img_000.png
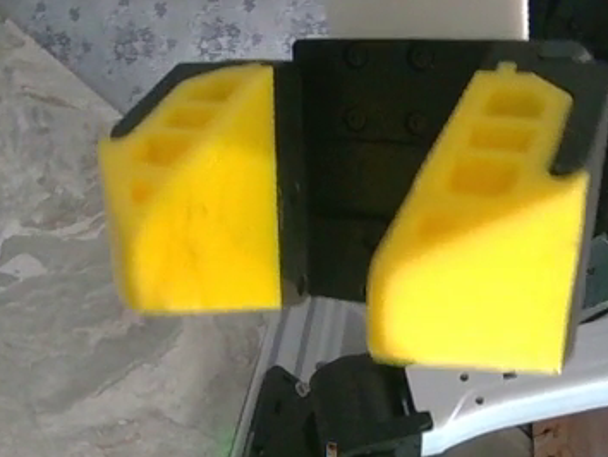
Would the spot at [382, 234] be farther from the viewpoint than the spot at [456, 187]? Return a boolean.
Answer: true
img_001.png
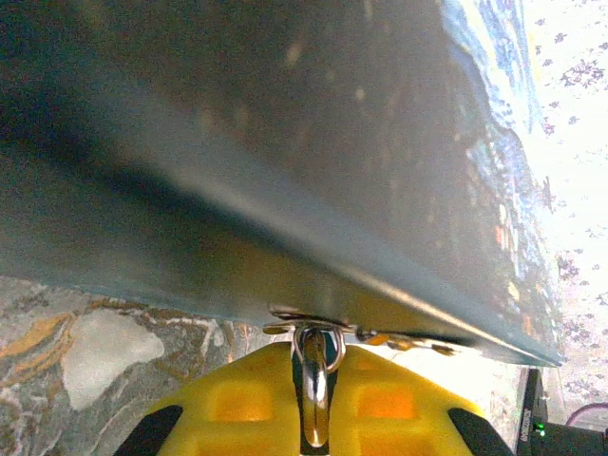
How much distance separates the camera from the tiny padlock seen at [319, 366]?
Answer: roughly 74 millimeters
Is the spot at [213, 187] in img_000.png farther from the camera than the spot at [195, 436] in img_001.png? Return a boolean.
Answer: true
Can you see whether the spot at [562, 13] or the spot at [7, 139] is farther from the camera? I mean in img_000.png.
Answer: the spot at [7, 139]
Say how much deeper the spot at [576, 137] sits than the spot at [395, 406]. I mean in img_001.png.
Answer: roughly 470 millimeters
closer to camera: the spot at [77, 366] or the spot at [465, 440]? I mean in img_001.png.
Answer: the spot at [465, 440]
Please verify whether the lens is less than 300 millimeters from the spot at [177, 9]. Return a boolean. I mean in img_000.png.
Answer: false
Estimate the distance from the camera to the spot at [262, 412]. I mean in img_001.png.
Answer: roughly 67 millimeters
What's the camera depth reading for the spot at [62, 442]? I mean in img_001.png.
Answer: roughly 72 millimeters
